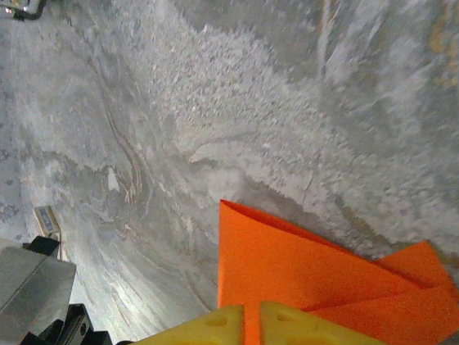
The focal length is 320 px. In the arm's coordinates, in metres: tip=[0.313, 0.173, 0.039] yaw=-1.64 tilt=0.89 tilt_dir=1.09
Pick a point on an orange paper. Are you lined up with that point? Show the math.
Orange paper: pixel (398, 299)
Going straight down, the gripper lands at: (303, 294)
Offset right in the picture ≈ 0.031 m
Offset up in the picture ≈ 0.009 m
Picture right, in the arm's axes = (cos(yaw), sin(yaw)) = (cos(-1.64), sin(-1.64)) = (-0.069, -0.998)
Picture up, in the arm's axes = (-sin(yaw), cos(yaw)) = (0.998, -0.069)
Move = offset right × picture right + offset up × picture up = 0.031 × (-0.069, -0.998) + 0.009 × (0.998, -0.069) = (0.007, -0.032) m
Target = tip + move = (0.313, 0.173) + (0.007, -0.032) = (0.320, 0.141) m
Distance to move = √(0.007² + (-0.032)²) = 0.033 m
Lined up (within 0.02 m)? 0.033 ≥ 0.02, so no
